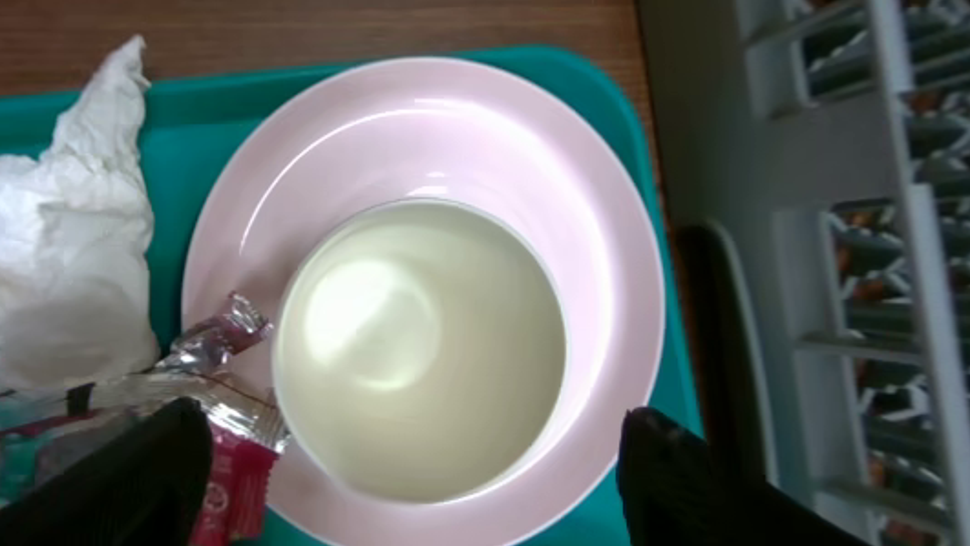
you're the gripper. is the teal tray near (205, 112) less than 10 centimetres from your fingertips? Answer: No
